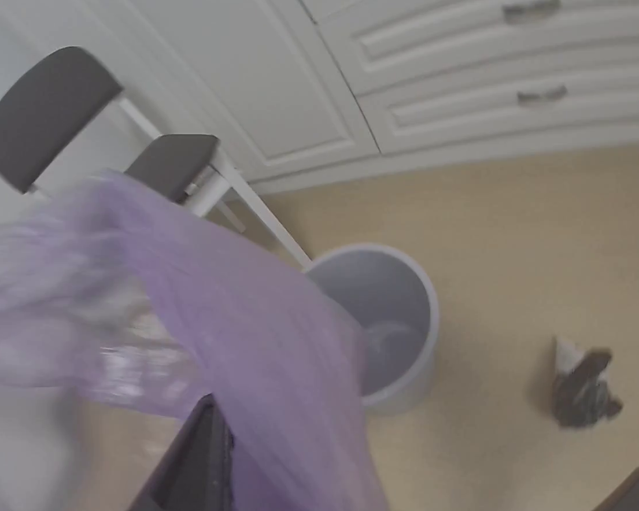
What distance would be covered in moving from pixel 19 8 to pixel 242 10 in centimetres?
73.3

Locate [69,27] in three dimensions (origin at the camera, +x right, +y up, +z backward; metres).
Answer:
(-0.646, 0.651, -0.497)

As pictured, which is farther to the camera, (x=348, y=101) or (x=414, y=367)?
(x=348, y=101)

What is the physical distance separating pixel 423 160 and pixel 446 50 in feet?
1.01

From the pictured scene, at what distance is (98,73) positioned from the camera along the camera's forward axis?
51.2 centimetres

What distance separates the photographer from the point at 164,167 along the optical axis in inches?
18.22

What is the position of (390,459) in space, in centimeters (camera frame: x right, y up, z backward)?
(13.9, -34.6, -47.5)

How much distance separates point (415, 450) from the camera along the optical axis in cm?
46.7

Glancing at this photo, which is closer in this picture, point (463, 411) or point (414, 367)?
point (414, 367)

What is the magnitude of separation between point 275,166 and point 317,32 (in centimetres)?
44.5

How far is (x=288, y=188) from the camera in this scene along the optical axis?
100.7 cm

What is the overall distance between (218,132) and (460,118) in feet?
2.13

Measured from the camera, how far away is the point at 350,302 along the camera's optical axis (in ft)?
1.80

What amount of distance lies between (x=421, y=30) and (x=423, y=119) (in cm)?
21.1

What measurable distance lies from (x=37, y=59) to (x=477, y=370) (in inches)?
57.51

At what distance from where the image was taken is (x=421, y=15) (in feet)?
1.52

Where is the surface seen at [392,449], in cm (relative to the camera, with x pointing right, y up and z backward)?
(14.3, -33.0, -48.3)

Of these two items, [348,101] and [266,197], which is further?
[266,197]

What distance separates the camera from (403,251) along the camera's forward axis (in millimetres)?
701

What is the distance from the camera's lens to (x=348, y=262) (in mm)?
475

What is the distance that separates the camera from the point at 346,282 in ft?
1.67
